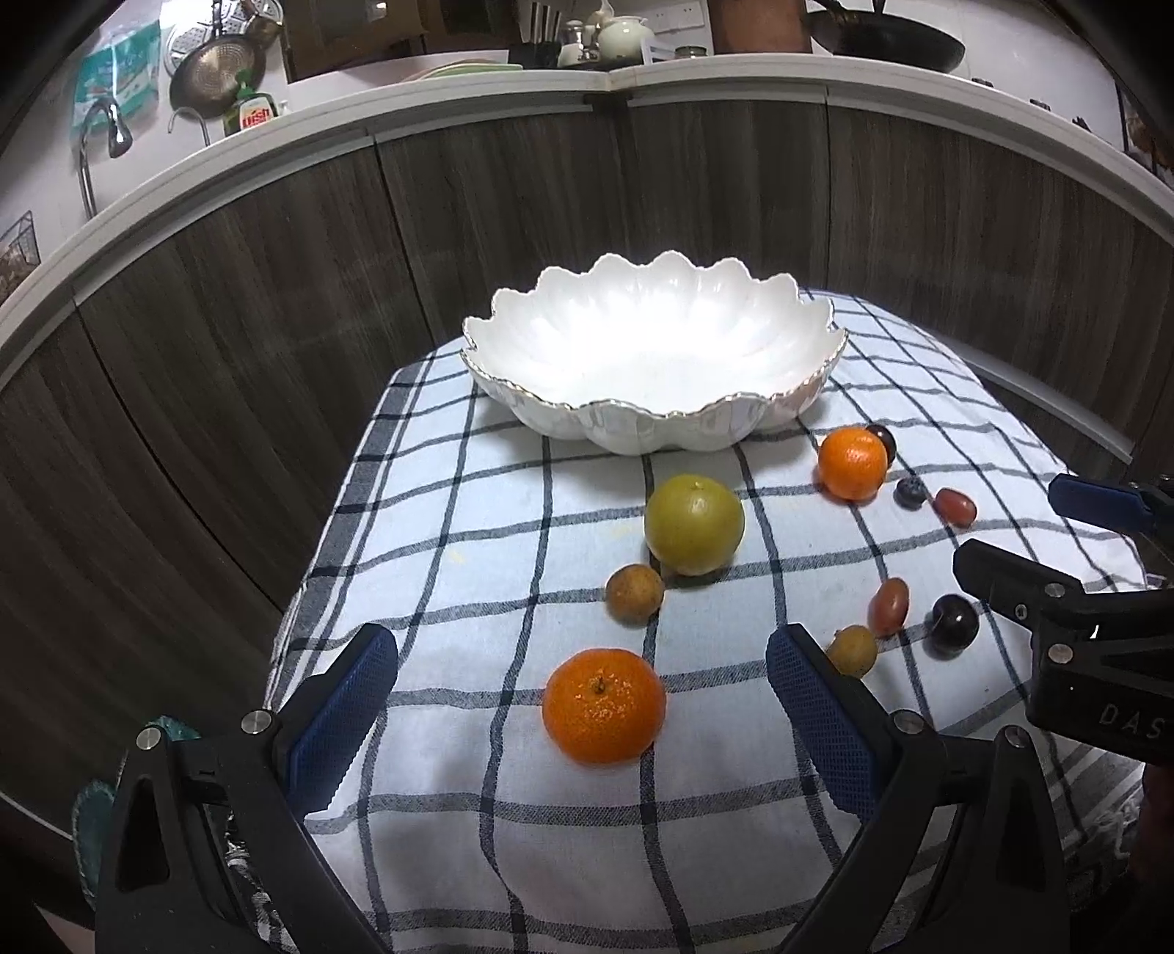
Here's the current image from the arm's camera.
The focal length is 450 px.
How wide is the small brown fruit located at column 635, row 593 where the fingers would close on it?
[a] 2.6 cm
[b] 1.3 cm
[a]
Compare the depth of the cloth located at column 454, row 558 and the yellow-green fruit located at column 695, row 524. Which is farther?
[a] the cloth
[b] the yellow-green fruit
[a]
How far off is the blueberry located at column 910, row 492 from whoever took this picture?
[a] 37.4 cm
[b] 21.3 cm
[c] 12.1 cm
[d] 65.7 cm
[b]
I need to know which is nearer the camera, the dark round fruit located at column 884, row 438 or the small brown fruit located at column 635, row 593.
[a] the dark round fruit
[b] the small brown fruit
[b]
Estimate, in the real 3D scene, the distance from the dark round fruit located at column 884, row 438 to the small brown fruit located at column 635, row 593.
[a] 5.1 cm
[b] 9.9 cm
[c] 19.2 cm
[c]
